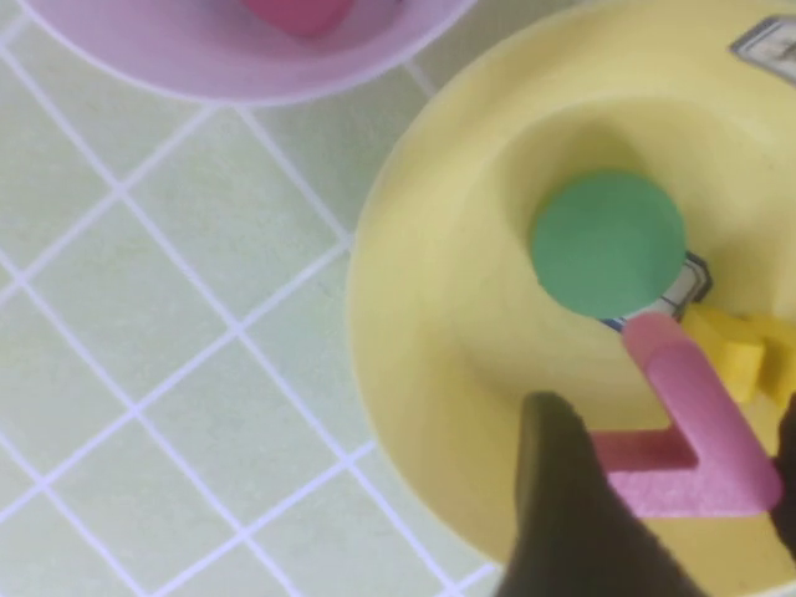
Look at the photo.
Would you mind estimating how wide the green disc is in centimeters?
About 3.7 centimetres.

